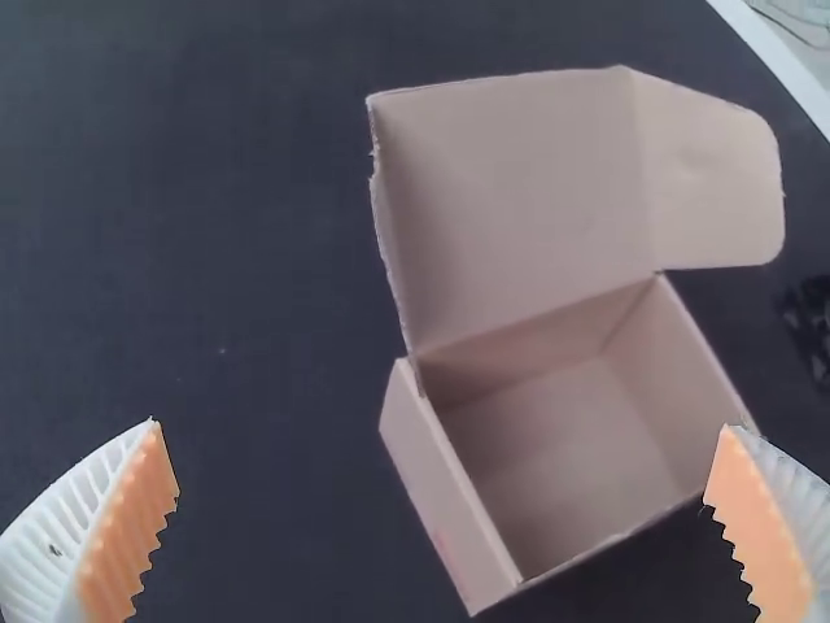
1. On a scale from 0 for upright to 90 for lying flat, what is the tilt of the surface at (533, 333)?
2°
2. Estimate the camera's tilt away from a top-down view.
34°
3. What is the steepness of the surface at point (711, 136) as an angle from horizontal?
71°
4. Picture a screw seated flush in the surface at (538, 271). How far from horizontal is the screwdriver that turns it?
41°
